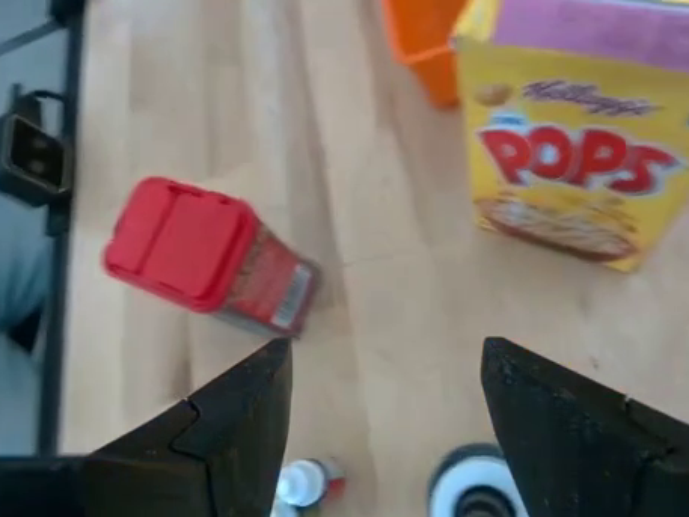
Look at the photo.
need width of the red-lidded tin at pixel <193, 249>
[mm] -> 46 mm
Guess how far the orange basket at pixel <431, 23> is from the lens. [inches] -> 11.0 in
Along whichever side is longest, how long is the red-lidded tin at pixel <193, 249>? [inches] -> 3.7 in
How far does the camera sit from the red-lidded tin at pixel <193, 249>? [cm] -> 19.1 cm
